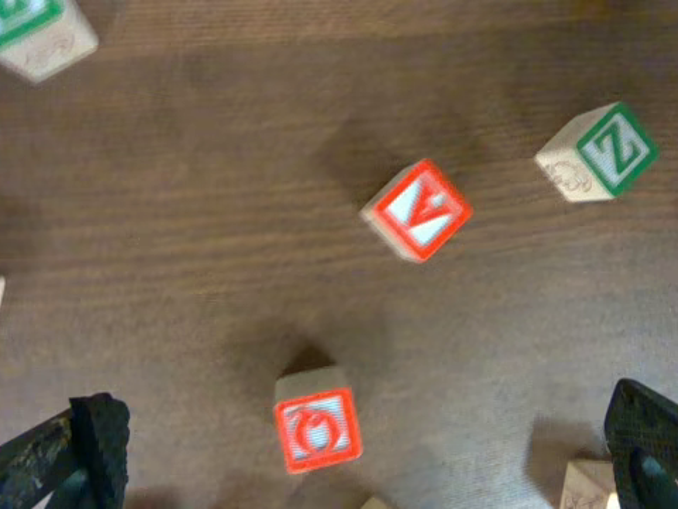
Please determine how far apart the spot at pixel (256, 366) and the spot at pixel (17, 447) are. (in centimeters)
approximately 14.2 cm
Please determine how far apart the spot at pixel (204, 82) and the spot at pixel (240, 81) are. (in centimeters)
approximately 1.6 cm
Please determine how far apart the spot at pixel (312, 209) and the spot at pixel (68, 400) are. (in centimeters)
approximately 13.5 cm
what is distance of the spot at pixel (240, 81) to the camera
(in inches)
approximately 7.9 in
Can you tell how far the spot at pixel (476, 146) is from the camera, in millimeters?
approximately 215 mm
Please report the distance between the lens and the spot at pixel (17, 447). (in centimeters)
approximately 6.9 cm
